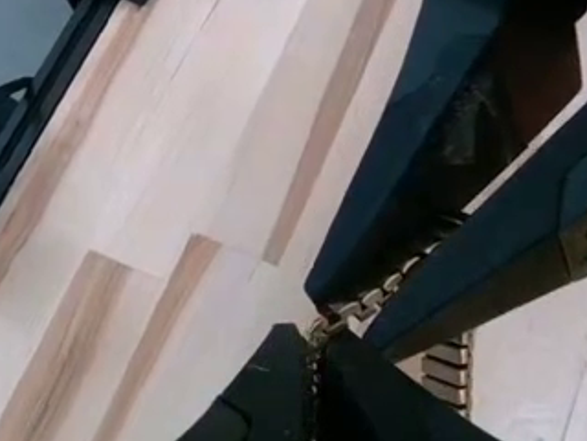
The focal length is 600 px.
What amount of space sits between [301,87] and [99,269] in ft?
0.437

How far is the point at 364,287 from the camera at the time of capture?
11.4 centimetres

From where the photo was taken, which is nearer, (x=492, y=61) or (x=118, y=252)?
(x=492, y=61)

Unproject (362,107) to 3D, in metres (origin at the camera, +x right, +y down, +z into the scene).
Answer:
(0.033, -0.055, 0.298)

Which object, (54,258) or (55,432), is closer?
(55,432)

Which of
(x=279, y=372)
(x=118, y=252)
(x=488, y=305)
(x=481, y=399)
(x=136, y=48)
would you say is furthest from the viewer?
(x=136, y=48)

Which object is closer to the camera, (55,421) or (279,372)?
(279,372)

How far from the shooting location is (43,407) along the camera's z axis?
252 mm

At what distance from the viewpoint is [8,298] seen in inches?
10.68

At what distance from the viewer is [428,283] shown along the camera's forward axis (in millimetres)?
101

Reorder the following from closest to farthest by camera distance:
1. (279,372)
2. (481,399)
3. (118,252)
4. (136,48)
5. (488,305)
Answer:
(279,372)
(488,305)
(481,399)
(118,252)
(136,48)

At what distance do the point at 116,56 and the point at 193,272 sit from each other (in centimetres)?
13.0

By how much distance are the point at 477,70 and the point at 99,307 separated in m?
0.211

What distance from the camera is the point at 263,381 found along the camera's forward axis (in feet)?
0.262

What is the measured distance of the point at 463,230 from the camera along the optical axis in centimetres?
10.0

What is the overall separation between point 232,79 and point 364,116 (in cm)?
7.0

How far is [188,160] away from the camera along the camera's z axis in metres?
0.293

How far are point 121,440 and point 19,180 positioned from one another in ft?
0.456

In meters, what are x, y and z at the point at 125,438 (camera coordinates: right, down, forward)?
(-0.072, 0.093, 0.246)

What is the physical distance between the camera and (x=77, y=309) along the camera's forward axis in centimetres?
26.8

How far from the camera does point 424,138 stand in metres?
0.106

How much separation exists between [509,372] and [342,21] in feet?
0.624

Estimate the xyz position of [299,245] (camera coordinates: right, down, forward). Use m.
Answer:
(0.003, 0.012, 0.274)
